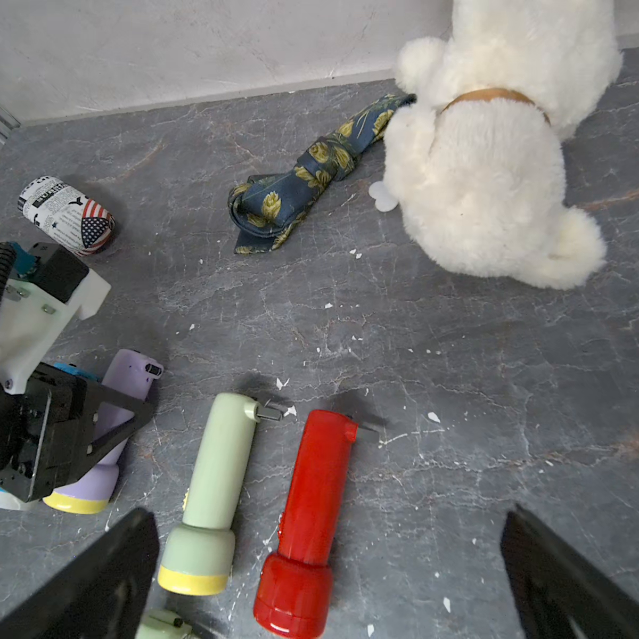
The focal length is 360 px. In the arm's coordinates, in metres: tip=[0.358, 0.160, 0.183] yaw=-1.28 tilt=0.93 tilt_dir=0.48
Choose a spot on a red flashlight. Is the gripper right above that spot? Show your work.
Red flashlight: at (295, 589)
Where the gripper would land: (399, 511)
Offset right in the image ~ -0.058 m
Offset up in the image ~ -0.038 m
Image right, in the arm's axes = (cos(yaw), sin(yaw)) = (cos(-1.28), sin(-1.28)) = (0.287, -0.958)
Image up, in the arm's axes = (-sin(yaw), cos(yaw)) = (0.958, 0.287)
Move = offset right * image right + offset up * image up = -0.058 * (0.287, -0.958) + (-0.038) * (0.958, 0.287) = (-0.053, 0.045) m
New position = tip + move = (0.358, 0.160) + (-0.053, 0.045) = (0.305, 0.205) m
Length of the move = sqrt((-0.053)**2 + 0.045**2) = 0.070 m
Lined up (within 0.02 m)? 0.070 >= 0.02, so no
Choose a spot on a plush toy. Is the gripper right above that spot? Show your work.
Plush toy: at (508, 85)
Where the gripper would land: (399, 511)
Offset right in the image ~ 0.097 m
Offset up in the image ~ 0.233 m
Image right, in the arm's axes = (cos(yaw), sin(yaw)) = (cos(-1.28), sin(-1.28)) = (0.287, -0.958)
Image up, in the arm's axes = (-sin(yaw), cos(yaw)) = (0.958, 0.287)
Move = offset right * image right + offset up * image up = 0.097 * (0.287, -0.958) + 0.233 * (0.958, 0.287) = (0.251, -0.026) m
New position = tip + move = (0.358, 0.160) + (0.251, -0.026) = (0.609, 0.134) m
Length of the move = sqrt(0.251**2 + (-0.026)**2) = 0.252 m
Lined up (within 0.02 m)? 0.252 >= 0.02, so no
